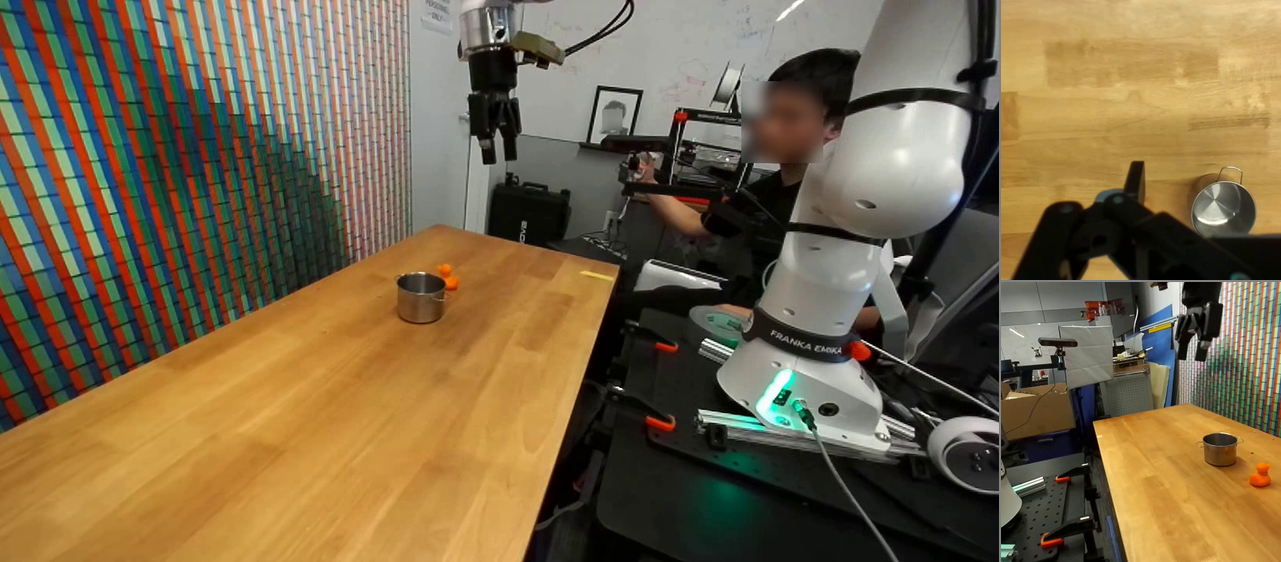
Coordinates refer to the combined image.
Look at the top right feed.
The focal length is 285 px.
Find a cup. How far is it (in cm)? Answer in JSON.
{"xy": [1220, 207], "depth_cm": 47.2}
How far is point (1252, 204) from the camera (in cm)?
41.9
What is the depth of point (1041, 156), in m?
0.459
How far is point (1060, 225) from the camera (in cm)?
9.7
